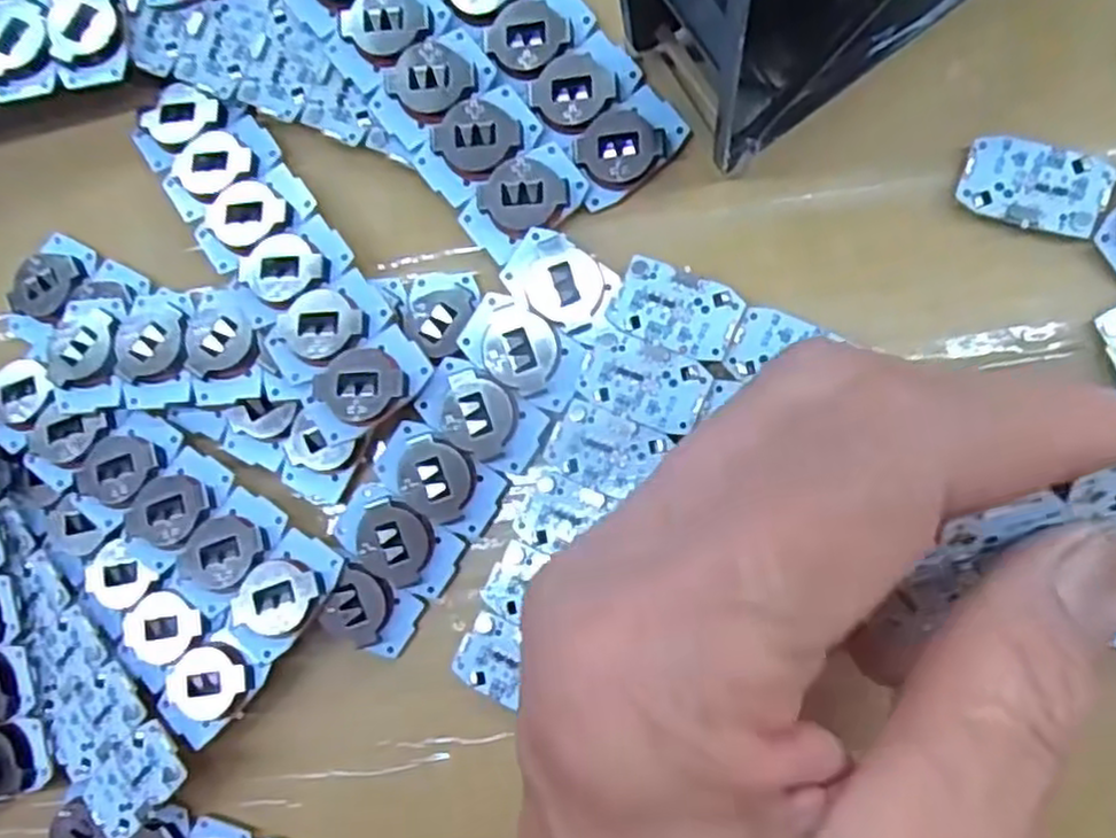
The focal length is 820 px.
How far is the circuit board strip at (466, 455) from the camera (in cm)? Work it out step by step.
Endpoints: (534, 230), (360, 648)
Real size ~ 10.7 cm
Size in the image = sqrt((534 - 360)**2 + (648 - 230)**2) = 453 px
Depth = focal length * real size / size in the image = 820 * 10.7 / 453 = 19.4 cm
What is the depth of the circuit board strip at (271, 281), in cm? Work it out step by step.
Endpoints: (157, 97), (382, 418)
Real size ~ 9.6 cm
Size in the image = sqrt((382 - 157)**2 + (418 - 97)**2) = 392 px
Depth = focal length * real size / size in the image = 820 * 9.6 / 392 = 20.1 cm
